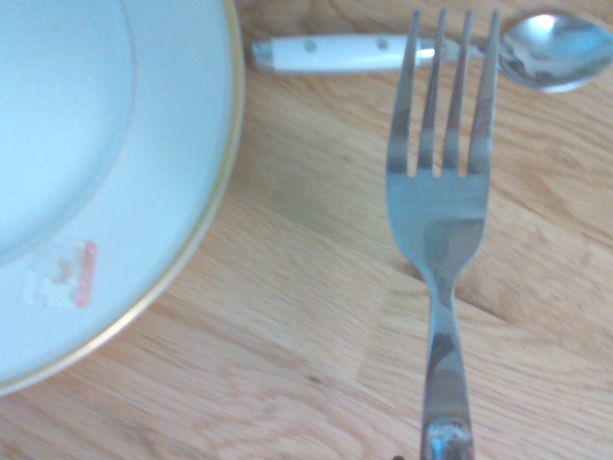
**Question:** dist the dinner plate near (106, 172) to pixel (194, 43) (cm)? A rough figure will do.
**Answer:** 6 centimetres or so.

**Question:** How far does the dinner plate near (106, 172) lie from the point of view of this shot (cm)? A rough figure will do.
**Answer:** It's about 24 centimetres away.

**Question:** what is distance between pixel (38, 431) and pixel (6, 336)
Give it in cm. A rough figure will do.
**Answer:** I'd say 4 centimetres.

